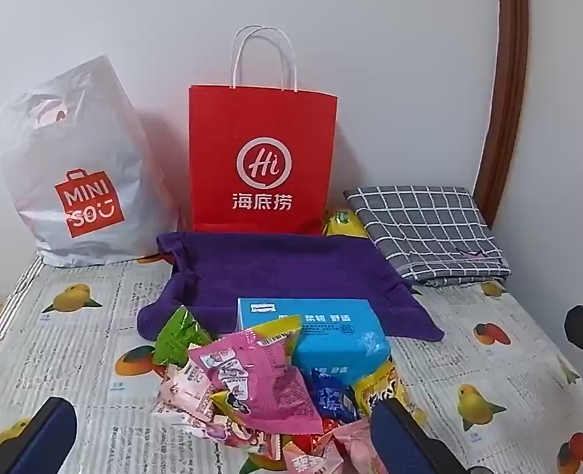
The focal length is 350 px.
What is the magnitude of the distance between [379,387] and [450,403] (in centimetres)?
12.0

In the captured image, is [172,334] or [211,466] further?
[172,334]

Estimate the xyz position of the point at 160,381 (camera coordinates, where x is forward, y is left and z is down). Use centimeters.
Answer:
(31.9, 13.1, 14.6)

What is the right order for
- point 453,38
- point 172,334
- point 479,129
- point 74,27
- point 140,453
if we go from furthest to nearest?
point 479,129 → point 453,38 → point 74,27 → point 172,334 → point 140,453

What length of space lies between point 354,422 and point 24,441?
0.295m

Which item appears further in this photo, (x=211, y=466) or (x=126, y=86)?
(x=126, y=86)

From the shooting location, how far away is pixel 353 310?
0.383 meters

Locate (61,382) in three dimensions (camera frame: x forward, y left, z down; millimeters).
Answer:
(290, 239, 147)

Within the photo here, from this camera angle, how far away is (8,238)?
0.564m

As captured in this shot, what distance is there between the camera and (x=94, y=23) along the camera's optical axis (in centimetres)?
45.4

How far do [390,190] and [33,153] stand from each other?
2.095 feet

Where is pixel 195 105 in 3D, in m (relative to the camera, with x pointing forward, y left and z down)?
(0.475, 0.129, -0.195)

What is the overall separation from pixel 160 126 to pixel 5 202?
1.159 feet

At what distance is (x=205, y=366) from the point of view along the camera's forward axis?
0.276 meters

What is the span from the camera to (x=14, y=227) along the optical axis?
0.560 m

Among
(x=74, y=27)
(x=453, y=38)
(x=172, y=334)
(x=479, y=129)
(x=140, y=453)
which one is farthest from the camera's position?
(x=479, y=129)

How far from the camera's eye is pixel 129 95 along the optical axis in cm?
53.4

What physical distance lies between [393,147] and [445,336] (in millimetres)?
411

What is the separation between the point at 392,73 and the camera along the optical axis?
64.0 cm

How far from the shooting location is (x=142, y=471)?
8.83 inches

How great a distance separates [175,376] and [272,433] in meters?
0.102

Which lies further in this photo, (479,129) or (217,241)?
(479,129)

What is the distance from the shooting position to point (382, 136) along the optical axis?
698 mm
